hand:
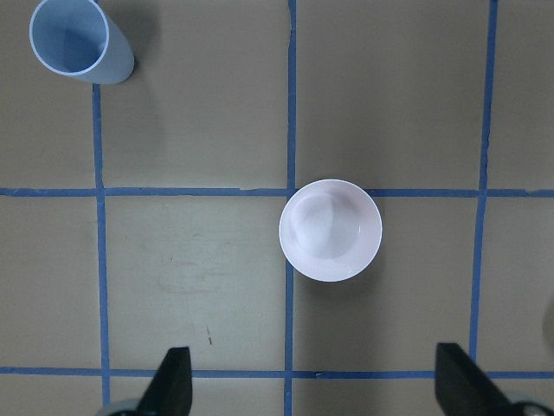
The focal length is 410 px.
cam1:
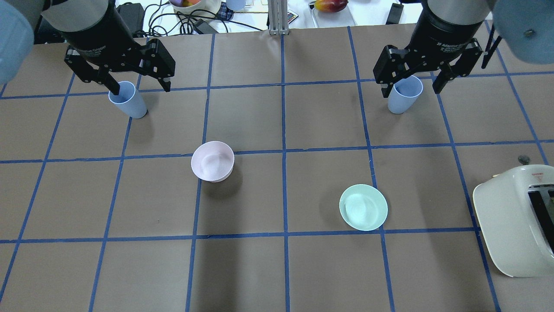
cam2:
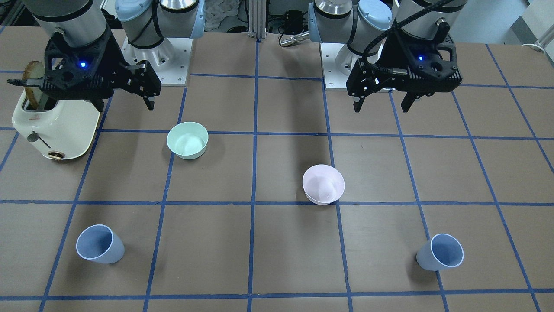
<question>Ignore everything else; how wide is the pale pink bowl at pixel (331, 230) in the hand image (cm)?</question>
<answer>approximately 12.1 cm</answer>
